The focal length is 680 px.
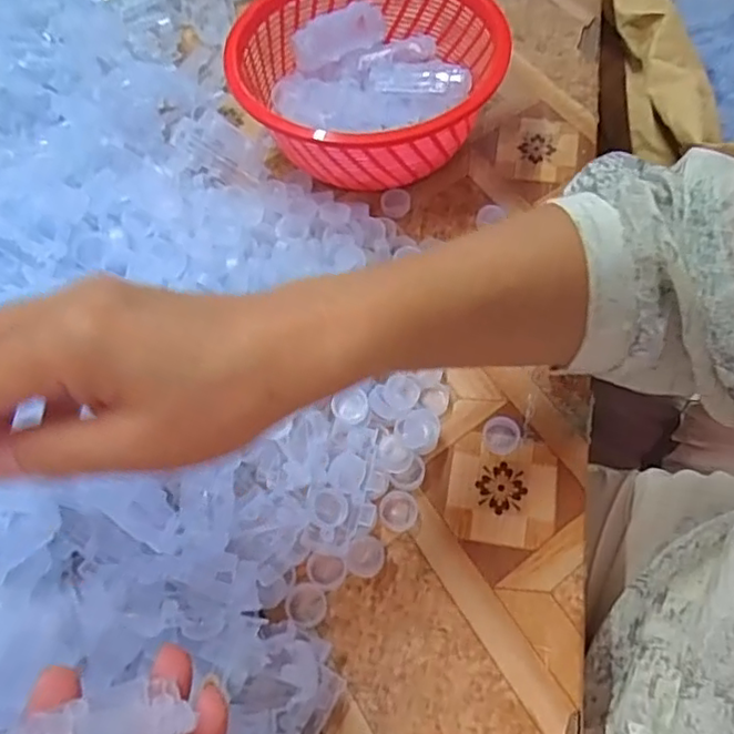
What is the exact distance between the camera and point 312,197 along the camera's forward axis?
1.494ft

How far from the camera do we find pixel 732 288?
0.904 feet

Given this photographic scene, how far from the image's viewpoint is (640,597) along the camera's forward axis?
389mm

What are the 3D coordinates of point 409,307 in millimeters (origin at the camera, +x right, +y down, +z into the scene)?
(16, -23, 257)

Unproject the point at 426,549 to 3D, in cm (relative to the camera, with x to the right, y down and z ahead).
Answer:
(3.1, 9.5, 35.6)

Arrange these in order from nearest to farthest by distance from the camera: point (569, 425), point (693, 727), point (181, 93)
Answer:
1. point (693, 727)
2. point (569, 425)
3. point (181, 93)

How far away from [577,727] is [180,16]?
59.6cm

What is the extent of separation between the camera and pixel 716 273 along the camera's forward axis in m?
0.280

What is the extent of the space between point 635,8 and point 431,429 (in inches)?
19.73

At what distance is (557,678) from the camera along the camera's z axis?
32.1 cm

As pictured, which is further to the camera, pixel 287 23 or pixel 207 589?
pixel 287 23

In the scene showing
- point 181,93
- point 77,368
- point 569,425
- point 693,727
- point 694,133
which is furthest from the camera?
point 694,133

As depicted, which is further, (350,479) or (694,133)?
(694,133)

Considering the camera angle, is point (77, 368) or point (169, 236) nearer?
point (77, 368)

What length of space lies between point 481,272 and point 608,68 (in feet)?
1.662

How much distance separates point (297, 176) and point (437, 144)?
10.8 centimetres

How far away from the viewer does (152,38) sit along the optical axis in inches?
21.62

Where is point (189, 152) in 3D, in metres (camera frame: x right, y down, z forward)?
(-0.124, -0.150, 0.477)

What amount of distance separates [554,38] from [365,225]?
255 millimetres

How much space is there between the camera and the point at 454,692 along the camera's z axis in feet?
1.055

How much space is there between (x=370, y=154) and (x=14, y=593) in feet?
0.984

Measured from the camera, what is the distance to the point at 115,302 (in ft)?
0.723

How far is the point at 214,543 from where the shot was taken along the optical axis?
32.8 centimetres
